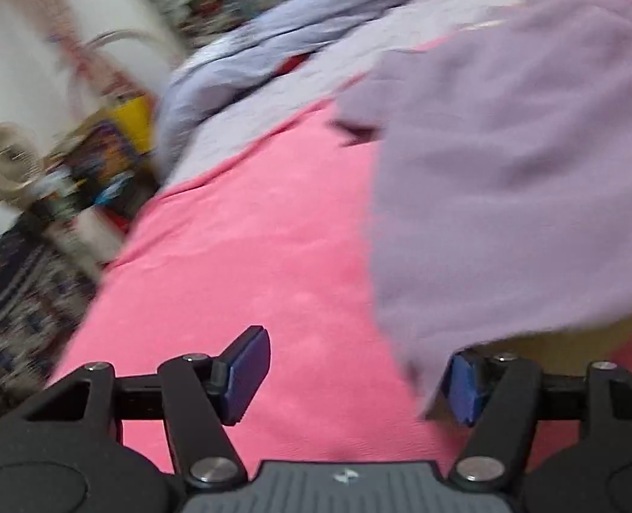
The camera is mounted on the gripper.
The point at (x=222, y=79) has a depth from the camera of one hundred eight centimetres.
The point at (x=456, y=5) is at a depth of seventy-six centimetres.
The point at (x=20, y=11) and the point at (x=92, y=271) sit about one hundred eighty-six centimetres from each other.
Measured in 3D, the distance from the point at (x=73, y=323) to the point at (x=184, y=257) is one hundred twenty-one centimetres.
